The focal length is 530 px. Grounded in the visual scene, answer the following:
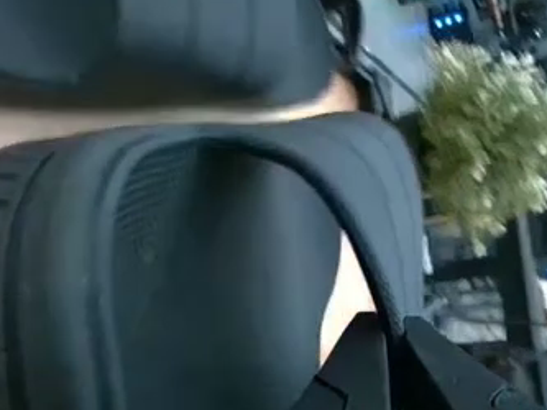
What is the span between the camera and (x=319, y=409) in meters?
0.066

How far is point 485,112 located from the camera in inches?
17.05

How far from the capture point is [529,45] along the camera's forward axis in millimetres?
4266

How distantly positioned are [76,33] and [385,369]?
120 mm

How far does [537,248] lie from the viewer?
3.296 feet

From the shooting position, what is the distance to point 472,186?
452 mm

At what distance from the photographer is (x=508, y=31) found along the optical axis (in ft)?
14.185

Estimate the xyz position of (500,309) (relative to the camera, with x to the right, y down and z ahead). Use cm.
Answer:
(42.5, 19.5, 94.1)

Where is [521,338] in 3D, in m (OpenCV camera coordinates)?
(0.438, 0.236, 0.878)

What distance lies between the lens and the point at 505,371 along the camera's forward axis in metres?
0.538

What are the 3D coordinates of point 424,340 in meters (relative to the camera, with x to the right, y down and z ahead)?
(0.026, 0.023, 0.088)

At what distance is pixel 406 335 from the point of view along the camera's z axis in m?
0.091

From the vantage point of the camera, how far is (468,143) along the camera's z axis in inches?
17.17

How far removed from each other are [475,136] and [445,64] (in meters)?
0.074

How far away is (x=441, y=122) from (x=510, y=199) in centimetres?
9.4
